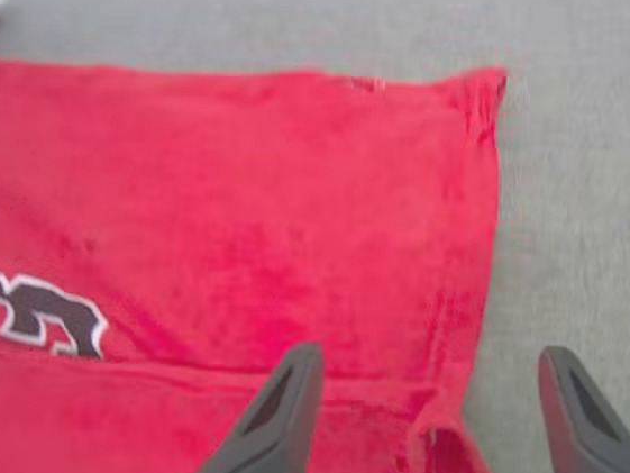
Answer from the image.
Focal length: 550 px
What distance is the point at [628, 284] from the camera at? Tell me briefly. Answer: From where the picture was taken, the point at [628, 284] is about 19.6 cm away.
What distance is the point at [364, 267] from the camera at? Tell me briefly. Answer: From where the picture was taken, the point at [364, 267] is about 21.7 cm away.
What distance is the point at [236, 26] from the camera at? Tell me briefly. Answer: From where the picture was taken, the point at [236, 26] is about 30.8 cm away.
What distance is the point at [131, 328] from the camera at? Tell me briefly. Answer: From where the picture was taken, the point at [131, 328] is about 22.4 cm away.
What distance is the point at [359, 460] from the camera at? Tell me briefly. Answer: From where the picture was taken, the point at [359, 460] is about 17.3 cm away.
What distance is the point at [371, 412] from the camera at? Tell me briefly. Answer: From where the picture was taken, the point at [371, 412] is about 17.9 cm away.
